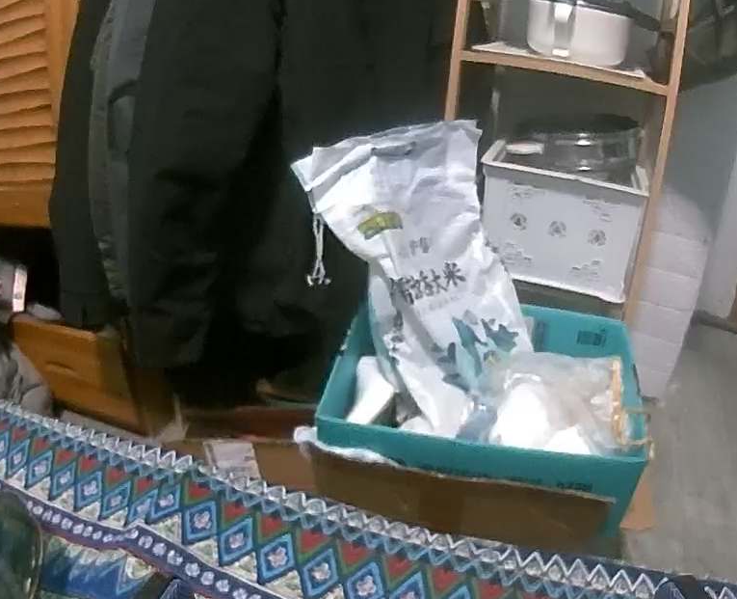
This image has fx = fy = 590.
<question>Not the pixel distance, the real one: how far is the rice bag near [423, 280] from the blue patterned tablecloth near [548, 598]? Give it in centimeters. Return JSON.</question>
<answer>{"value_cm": 37.2}</answer>
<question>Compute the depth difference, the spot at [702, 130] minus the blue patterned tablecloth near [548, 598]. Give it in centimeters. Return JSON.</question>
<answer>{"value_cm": 54.3}</answer>
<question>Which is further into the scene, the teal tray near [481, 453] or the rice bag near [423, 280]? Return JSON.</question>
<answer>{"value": "rice bag"}</answer>
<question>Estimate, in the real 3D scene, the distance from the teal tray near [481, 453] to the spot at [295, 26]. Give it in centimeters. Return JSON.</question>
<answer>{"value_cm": 51.0}</answer>
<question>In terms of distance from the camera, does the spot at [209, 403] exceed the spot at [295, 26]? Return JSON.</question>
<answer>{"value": true}</answer>
